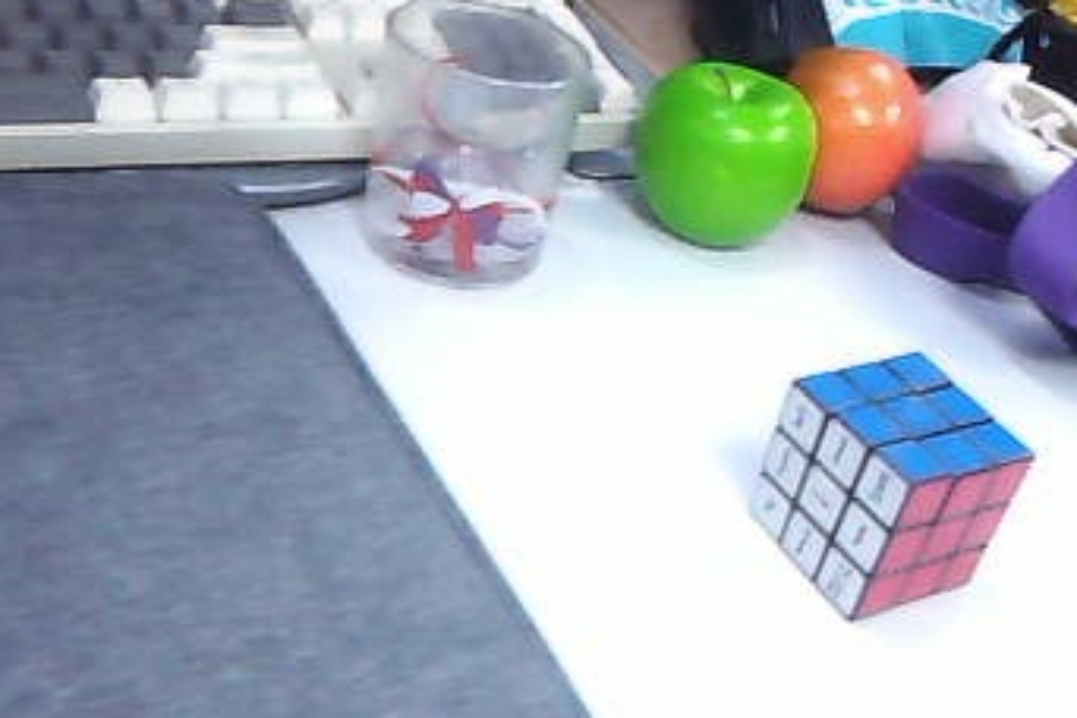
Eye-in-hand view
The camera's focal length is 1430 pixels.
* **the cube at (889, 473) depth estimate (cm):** 42.9
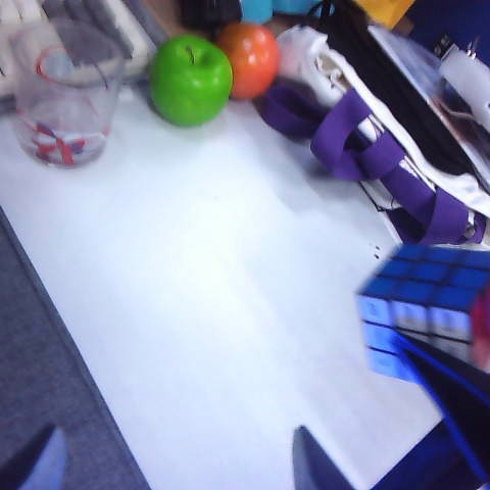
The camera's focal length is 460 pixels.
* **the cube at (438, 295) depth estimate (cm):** 24.0
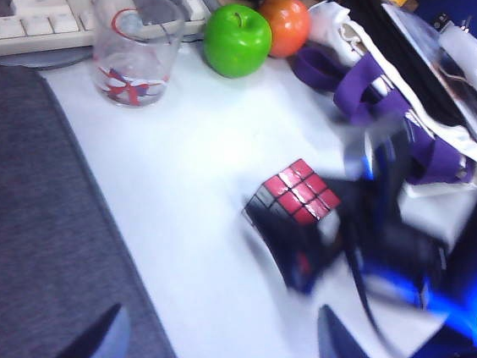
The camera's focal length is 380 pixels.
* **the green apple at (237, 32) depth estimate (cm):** 42.7
